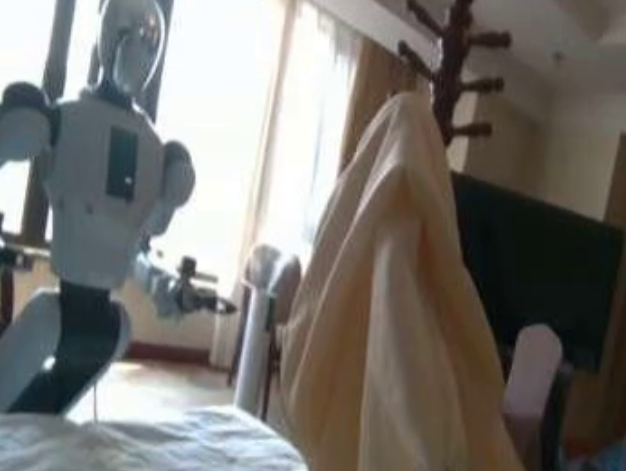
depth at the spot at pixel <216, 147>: 4.900 m
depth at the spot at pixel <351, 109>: 5.302 m
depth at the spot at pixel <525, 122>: 5.449 m
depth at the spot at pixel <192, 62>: 4.767 m
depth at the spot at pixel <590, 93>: 4.947 m
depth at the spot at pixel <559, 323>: 4.318 m
